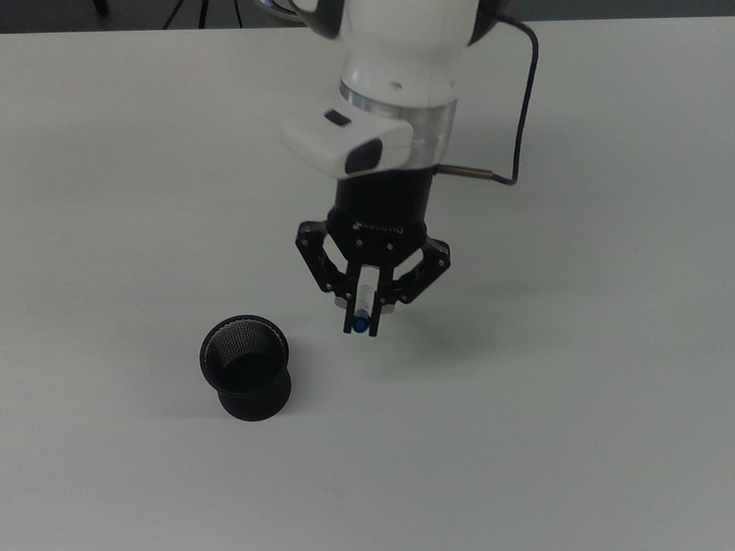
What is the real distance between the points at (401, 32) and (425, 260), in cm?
20.2
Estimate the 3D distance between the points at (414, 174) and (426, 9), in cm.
12.7
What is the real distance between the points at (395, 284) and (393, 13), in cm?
24.5
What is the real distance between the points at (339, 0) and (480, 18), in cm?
13.2
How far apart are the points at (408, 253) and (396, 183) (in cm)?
8.1
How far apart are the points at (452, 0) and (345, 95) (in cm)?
10.4
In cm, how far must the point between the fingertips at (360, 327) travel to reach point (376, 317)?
2.8
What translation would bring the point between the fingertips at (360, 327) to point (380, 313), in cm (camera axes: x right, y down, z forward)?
1.8, -1.3, -1.9
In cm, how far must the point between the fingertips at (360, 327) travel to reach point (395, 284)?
5.8
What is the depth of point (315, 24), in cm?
57.7
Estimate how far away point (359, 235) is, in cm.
62.5
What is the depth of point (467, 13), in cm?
50.8
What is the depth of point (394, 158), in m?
0.548
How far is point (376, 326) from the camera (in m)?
0.691
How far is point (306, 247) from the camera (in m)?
0.640
